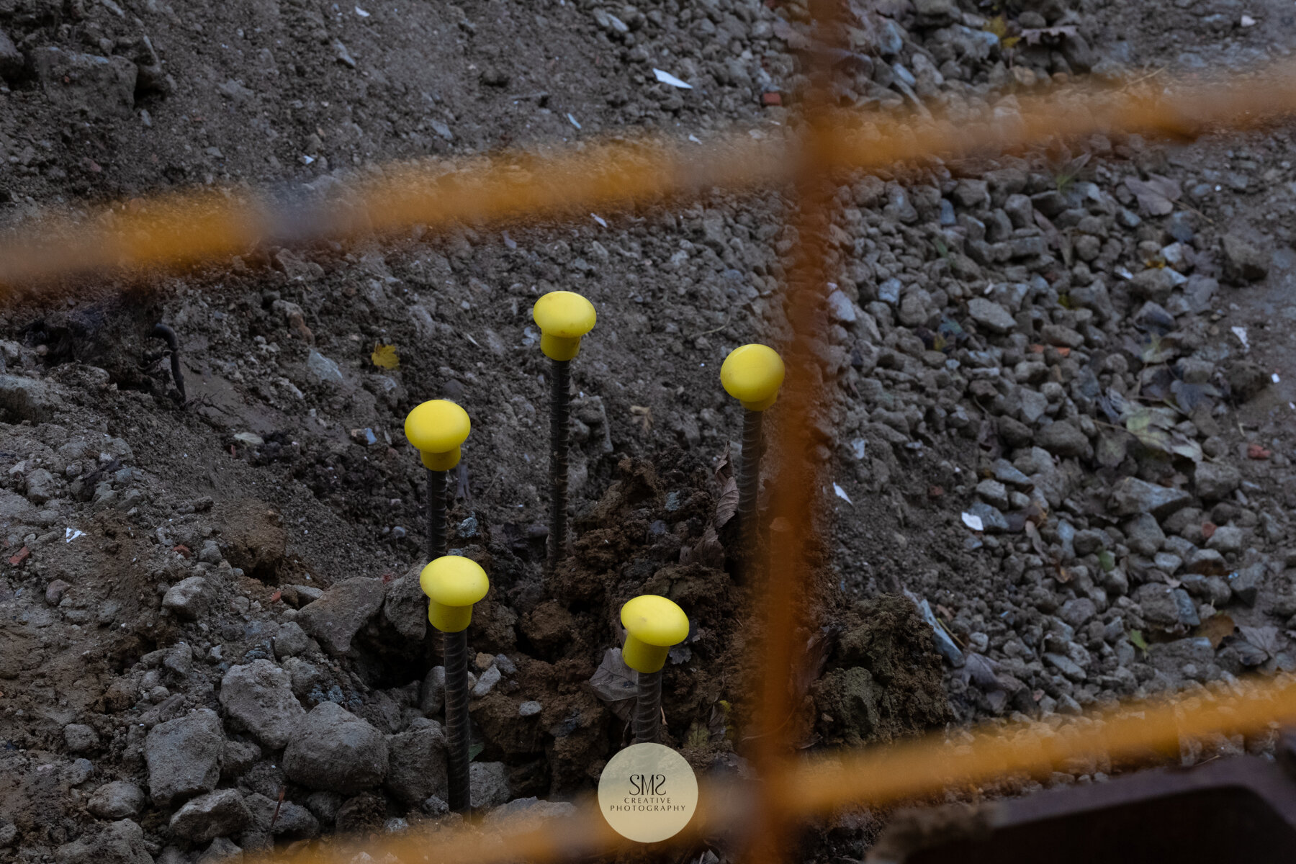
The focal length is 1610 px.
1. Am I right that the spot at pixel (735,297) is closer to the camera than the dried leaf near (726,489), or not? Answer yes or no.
No
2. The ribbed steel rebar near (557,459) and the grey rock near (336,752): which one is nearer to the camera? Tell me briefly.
The closer one is the grey rock.
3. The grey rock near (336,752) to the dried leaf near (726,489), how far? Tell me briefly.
About 0.41 meters apart.
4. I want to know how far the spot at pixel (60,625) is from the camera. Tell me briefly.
The spot at pixel (60,625) sits about 1.16 meters away.
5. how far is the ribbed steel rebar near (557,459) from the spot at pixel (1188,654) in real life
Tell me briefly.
I get 0.68 meters.
